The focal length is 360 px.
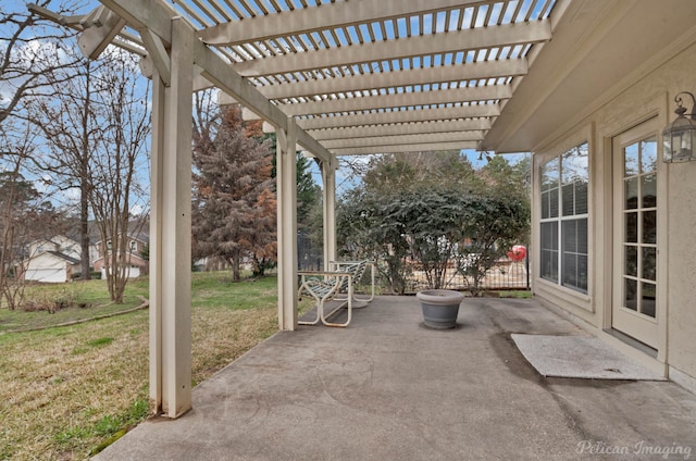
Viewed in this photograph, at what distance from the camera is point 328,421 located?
2.17 metres

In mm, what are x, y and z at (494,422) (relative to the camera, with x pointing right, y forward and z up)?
(878, 2137, -1152)

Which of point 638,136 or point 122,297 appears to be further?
point 122,297

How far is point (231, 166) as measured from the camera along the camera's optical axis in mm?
9914

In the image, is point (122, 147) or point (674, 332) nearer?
point (674, 332)

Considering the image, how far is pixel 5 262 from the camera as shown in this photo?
5.21 meters

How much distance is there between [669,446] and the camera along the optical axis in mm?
1871

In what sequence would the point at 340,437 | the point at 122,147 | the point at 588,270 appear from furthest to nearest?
the point at 122,147, the point at 588,270, the point at 340,437

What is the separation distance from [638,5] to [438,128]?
3173 millimetres

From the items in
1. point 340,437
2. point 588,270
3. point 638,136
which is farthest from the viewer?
point 588,270

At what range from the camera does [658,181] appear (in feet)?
9.68

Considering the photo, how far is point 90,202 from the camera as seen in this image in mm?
6137

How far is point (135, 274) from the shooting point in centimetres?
988

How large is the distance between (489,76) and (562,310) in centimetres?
340

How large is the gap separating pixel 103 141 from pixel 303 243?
4.71 metres

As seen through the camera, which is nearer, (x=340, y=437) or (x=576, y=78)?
(x=340, y=437)

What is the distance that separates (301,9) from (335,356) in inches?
116

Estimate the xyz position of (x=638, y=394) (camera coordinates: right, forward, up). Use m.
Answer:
(2.05, 2.51, -1.16)

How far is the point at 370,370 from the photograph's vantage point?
301 cm

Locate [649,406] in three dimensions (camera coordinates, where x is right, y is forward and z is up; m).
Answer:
(1.97, 2.33, -1.15)

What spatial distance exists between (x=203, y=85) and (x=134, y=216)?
461 centimetres

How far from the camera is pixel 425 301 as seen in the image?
4.36 metres

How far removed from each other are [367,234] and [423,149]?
2051 mm
